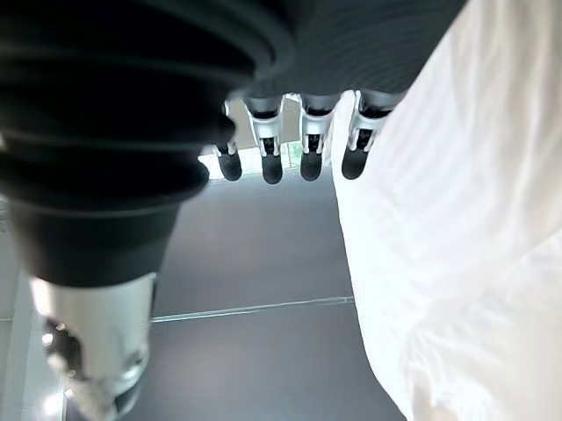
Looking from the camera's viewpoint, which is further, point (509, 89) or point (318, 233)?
point (318, 233)

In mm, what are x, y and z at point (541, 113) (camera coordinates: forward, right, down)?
(252, 251, -101)

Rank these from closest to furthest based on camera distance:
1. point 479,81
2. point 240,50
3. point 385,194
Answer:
point 240,50
point 479,81
point 385,194

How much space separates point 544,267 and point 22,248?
1.198ft

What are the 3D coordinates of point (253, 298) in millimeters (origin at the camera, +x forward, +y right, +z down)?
(1969, -103, 534)

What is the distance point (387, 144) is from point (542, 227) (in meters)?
0.425

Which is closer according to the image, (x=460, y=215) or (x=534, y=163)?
(x=534, y=163)

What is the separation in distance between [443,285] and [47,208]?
0.517m

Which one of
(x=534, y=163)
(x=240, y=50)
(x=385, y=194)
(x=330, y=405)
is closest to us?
(x=240, y=50)

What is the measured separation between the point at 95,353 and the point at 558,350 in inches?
14.25

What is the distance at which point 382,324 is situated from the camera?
0.809m

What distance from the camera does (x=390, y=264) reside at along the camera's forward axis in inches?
27.64

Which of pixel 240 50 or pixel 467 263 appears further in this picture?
pixel 467 263

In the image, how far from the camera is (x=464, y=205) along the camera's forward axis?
14.72 inches

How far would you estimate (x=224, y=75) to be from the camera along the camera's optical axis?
66mm

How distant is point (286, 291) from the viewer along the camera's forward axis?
6.373 ft

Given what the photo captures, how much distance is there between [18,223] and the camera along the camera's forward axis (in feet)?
0.218

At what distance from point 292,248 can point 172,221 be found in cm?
194.9

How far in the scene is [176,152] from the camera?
0.233 ft

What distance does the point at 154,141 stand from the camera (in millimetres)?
64

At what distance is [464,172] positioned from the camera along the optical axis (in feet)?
1.206

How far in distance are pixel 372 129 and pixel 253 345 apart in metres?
1.954

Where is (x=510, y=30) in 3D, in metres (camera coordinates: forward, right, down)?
(0.271, 0.241, -0.192)
